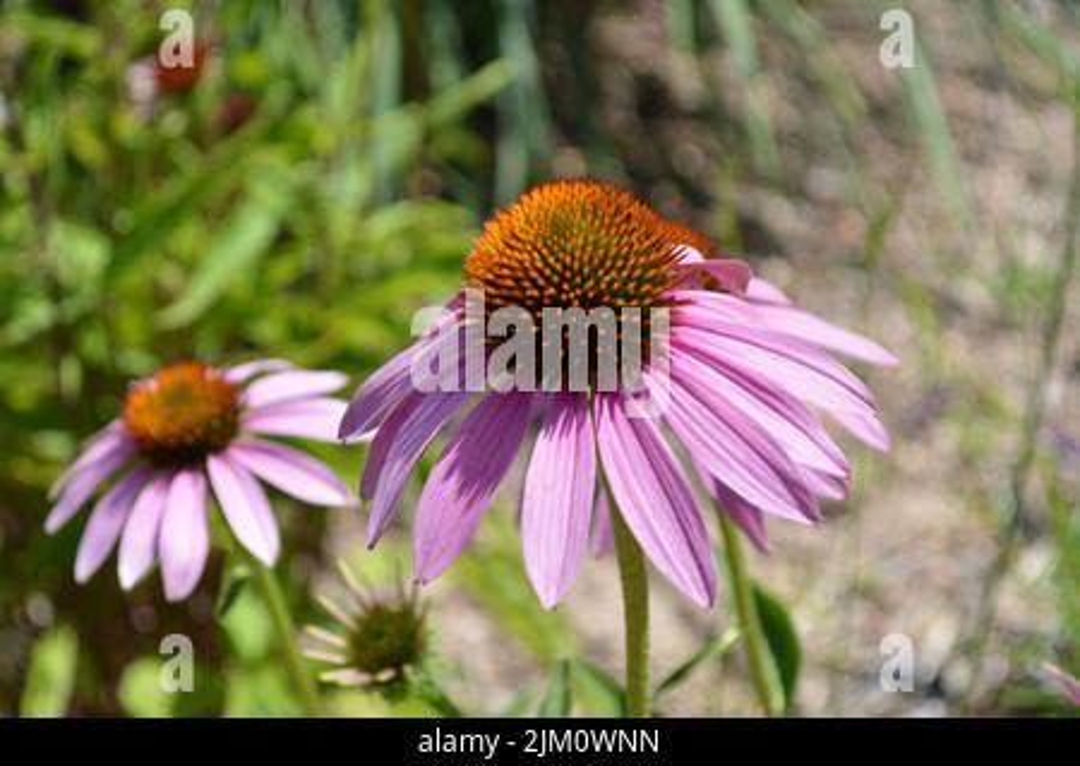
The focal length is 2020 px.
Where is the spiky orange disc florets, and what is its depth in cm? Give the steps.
Pixel: (574, 250)
Edges: (469, 255), (685, 241)
Span in pixels = √((685 - 469)² + (255 - 241)²) = 216 px
Real span ≈ 3.6 cm
Depth = focal length · real span / span in pixels = 2020 · 3.6 / 216 = 33.7 cm
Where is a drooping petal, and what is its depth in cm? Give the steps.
Pixel: (790, 380)
Edges: (680, 327), (884, 428)
Span in pixels = √((884 - 680)² + (428 - 327)²) = 228 px
Real span ≈ 3.5 cm
Depth = focal length · real span / span in pixels = 2020 · 3.5 / 228 = 31.0 cm
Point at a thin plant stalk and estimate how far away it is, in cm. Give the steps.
Pixel: (632, 613)
Edges: (610, 495), (642, 716)
Span in pixels = √((642 - 610)² + (716 - 495)²) = 223 px
Real span ≈ 3.4 cm
Depth = focal length · real span / span in pixels = 2020 · 3.4 / 223 = 30.8 cm
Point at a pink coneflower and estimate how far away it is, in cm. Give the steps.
Pixel: (596, 431)
Edges: (342, 431), (894, 358)
Span in pixels = √((894 - 342)² + (431 - 358)²) = 557 px
Real span ≈ 8.7 cm
Depth = focal length · real span / span in pixels = 2020 · 8.7 / 557 = 31.6 cm
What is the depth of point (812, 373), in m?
0.314
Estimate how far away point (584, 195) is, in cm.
34.7
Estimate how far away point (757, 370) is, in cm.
31.5
